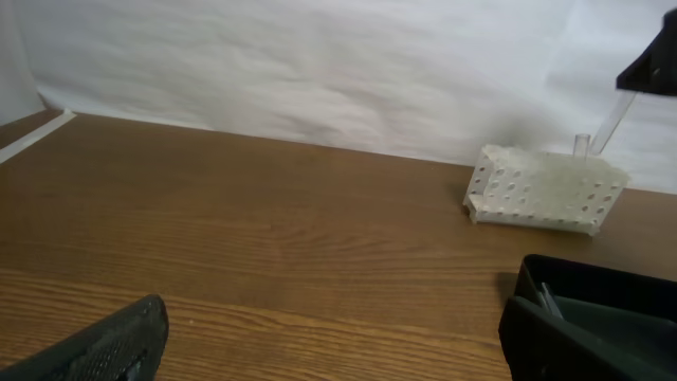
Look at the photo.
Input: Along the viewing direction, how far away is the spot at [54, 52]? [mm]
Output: About 606 mm.
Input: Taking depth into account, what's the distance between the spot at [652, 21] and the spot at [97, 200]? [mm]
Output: Close to 812 mm.
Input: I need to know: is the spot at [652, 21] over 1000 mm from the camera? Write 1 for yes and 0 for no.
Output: 0
